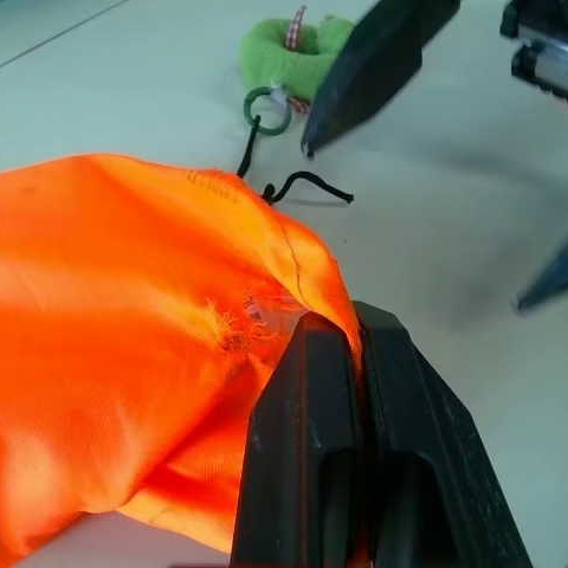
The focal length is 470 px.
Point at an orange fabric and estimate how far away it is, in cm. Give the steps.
Pixel: (114, 301)
Edge pixels: (140, 161), (140, 520)
Span in the image = 520 − 161 = 359 px
Physical span ≈ 8.8 cm
Distance from the camera = focal length × physical span ÷ span in the image = 470 × 8.8 ÷ 359 = 11.5 cm
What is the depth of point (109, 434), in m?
0.10
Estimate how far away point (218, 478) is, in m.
0.10
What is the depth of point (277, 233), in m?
0.10
